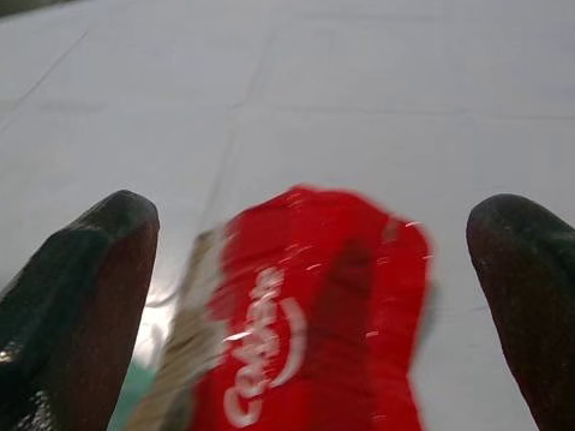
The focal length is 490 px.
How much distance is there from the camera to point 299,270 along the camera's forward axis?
0.14 metres

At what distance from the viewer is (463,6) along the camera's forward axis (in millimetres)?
343

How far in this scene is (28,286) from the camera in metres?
0.07

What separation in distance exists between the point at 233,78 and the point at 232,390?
0.632ft

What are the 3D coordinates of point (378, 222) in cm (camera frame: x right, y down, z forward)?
(2.9, 0.2, 15.9)

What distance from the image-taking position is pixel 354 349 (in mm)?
132

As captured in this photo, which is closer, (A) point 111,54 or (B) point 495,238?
(B) point 495,238

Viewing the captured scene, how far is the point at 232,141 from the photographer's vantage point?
232mm

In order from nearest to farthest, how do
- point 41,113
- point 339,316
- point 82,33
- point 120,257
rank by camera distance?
point 120,257 < point 339,316 < point 41,113 < point 82,33

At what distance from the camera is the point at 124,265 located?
0.257 ft

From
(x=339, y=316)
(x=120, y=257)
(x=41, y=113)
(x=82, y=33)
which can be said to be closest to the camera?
(x=120, y=257)

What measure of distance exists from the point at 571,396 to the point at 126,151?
0.658ft

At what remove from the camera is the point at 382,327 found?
0.14 metres

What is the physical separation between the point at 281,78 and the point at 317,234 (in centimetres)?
14.7

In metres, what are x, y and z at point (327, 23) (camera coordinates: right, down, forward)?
(0.026, -0.128, 0.317)

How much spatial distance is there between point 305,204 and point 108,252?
0.296 ft

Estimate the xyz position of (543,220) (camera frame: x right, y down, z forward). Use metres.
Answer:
(0.044, 0.001, 0.085)

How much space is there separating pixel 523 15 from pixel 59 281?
368 mm

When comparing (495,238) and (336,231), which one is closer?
(495,238)

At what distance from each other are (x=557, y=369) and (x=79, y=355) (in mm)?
68

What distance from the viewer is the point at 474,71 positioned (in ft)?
0.92

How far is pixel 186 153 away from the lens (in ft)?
0.74

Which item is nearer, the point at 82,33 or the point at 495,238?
the point at 495,238
